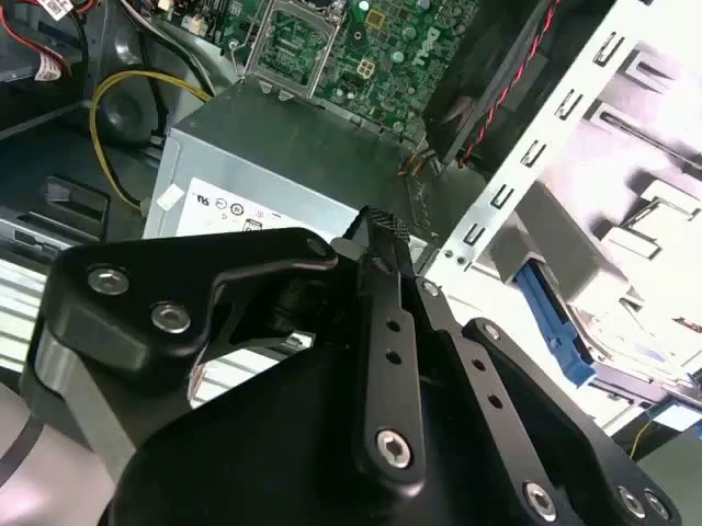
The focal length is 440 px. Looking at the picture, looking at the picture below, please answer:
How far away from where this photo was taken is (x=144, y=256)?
8.3 centimetres

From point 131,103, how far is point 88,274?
12.64 inches

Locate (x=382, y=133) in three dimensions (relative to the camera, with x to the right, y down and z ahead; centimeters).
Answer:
(2.6, -9.9, 33.7)

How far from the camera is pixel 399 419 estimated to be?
6.9 centimetres

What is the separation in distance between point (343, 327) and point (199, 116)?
0.538ft

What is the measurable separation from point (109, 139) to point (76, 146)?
40 mm

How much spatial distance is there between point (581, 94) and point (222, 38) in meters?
0.24

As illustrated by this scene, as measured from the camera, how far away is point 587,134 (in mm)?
337

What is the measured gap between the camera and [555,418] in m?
0.10

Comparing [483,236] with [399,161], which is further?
[399,161]

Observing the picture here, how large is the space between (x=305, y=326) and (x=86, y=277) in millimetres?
53

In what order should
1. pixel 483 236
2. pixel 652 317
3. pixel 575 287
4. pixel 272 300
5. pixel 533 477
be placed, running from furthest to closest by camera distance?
pixel 652 317 > pixel 575 287 > pixel 483 236 > pixel 272 300 > pixel 533 477

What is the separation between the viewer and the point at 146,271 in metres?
0.08

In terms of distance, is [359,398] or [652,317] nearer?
[359,398]

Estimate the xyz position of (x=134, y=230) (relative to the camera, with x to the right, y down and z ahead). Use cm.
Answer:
(-13.0, -1.8, 26.3)

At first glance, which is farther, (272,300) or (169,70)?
(169,70)

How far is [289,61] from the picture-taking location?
30.9 cm

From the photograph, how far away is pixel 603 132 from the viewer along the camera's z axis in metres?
0.34

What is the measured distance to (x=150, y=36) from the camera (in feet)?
1.00

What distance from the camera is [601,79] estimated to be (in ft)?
0.54

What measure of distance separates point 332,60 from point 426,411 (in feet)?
0.93

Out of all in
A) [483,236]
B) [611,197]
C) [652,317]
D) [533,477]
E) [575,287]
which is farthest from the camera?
[652,317]

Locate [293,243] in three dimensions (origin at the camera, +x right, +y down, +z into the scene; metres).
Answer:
(-0.014, -0.004, 0.110)
